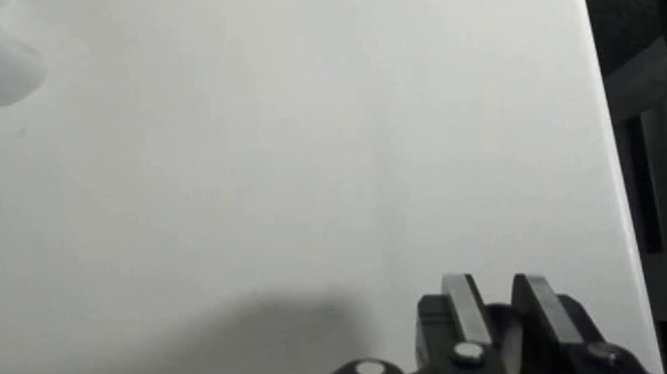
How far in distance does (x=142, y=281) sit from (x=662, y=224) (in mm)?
818

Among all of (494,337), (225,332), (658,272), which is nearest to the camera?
(494,337)

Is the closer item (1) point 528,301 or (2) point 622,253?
(1) point 528,301

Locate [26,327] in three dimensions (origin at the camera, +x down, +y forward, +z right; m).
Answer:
(0.041, 0.215, -0.089)

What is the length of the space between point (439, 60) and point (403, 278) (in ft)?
0.223

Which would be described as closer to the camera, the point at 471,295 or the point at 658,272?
the point at 471,295

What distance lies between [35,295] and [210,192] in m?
0.059

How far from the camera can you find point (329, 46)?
0.741 ft

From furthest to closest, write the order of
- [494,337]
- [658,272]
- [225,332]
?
[658,272] > [225,332] > [494,337]

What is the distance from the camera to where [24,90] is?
0.197 meters

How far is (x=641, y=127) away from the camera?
0.940m

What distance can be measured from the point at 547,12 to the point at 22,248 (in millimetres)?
174

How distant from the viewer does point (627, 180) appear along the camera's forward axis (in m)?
0.973

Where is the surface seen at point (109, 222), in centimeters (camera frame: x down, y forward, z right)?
(1.1, 21.9, -6.6)

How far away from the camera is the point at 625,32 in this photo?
1.131 m

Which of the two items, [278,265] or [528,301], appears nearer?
[528,301]

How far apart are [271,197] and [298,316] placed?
0.037m

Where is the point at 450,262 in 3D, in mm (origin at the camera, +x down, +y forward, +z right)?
(23, 217, 36)

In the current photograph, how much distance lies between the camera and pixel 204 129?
223 mm

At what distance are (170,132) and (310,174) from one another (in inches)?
1.73

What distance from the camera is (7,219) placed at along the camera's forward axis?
219 mm

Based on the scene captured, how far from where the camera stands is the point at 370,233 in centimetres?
21.8

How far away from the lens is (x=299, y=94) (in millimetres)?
224
